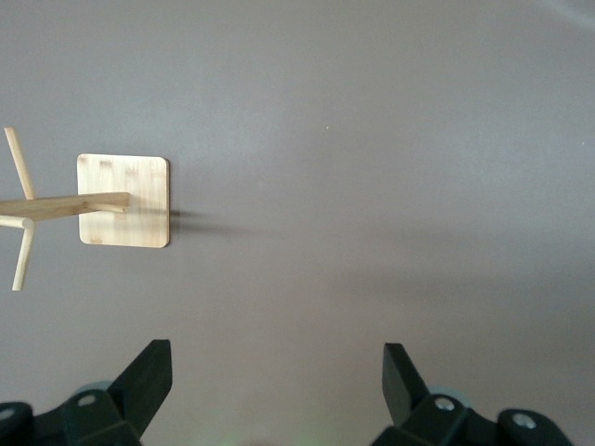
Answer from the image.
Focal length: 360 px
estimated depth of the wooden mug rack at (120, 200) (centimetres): 60
